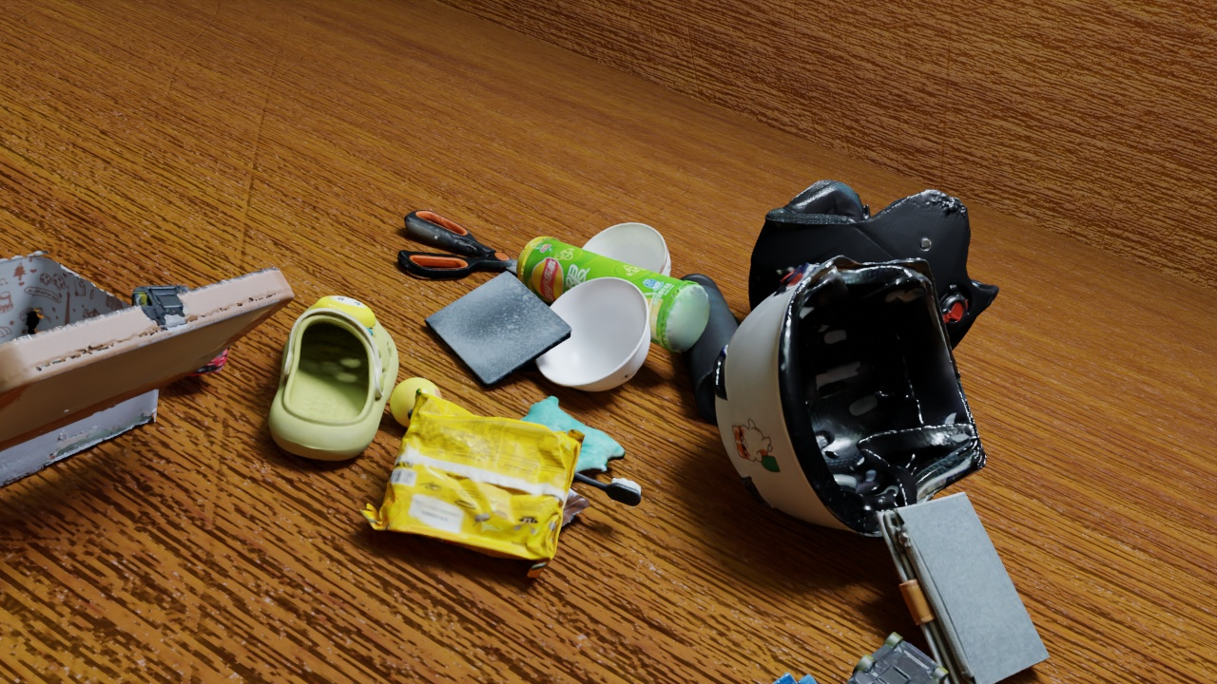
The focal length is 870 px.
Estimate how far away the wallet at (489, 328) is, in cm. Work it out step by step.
Opposite edges: (426, 319), (570, 330)
Actual size across the line of sight ≈ 13.6 cm
Size in pixels = √((570 − 426)² + (330 − 319)²) = 144 px
Depth = focal length × actual size / size in pixels = 870 × 13.6 / 144 = 82.2 cm
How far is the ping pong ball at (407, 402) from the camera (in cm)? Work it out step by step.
Opposite edges: (394, 418), (433, 383)
Actual size across the line of sight ≈ 4.2 cm
Size in pixels = √((433 − 394)² + (418 − 383)²) = 52 px
Depth = focal length × actual size / size in pixels = 870 × 4.2 / 52 = 70.3 cm
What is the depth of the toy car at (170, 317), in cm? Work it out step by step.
Opposite edges: (151, 285), (220, 370)
Actual size across the line of sight ≈ 8.4 cm
Size in pixels = √((220 − 151)² + (370 − 285)²) = 109 px
Depth = focal length × actual size / size in pixels = 870 × 8.4 / 109 = 67.0 cm
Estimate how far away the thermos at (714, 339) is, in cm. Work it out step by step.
Opposite edges: (710, 278), (710, 423)
Actual size across the line of sight ≈ 15.5 cm
Size in pixels = 423 − 278 = 145 px
Depth = focal length × actual size / size in pixels = 870 × 15.5 / 145 = 93.0 cm
